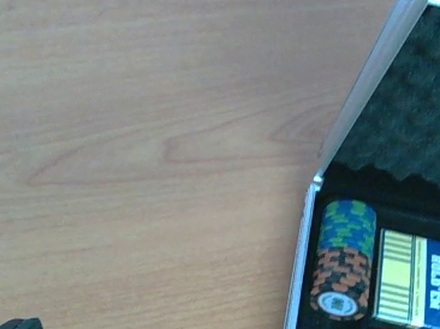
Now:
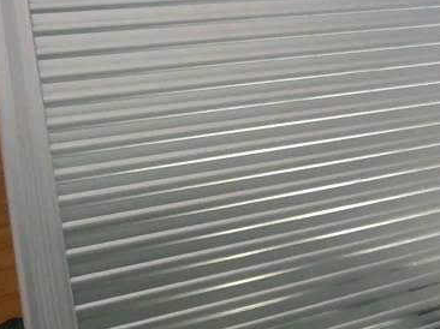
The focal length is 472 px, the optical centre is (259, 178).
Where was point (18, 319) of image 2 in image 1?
on the gripper
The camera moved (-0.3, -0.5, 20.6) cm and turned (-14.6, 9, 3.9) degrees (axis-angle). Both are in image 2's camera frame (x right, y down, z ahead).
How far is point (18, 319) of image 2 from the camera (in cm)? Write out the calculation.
In image 1: it moves with the camera, so can't triangulate
Depth ~ 8.9 cm
